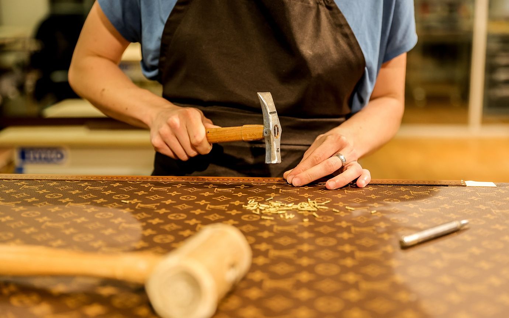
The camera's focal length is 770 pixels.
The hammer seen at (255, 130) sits 119.0 centimetres from the camera.
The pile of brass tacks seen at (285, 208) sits 107.1 centimetres from the camera.
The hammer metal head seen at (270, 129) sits 117.4 centimetres from the camera.
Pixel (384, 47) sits 135.2 centimetres from the camera.
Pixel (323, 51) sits 128.7 centimetres from the camera.
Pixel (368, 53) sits 130.6 centimetres from the camera.
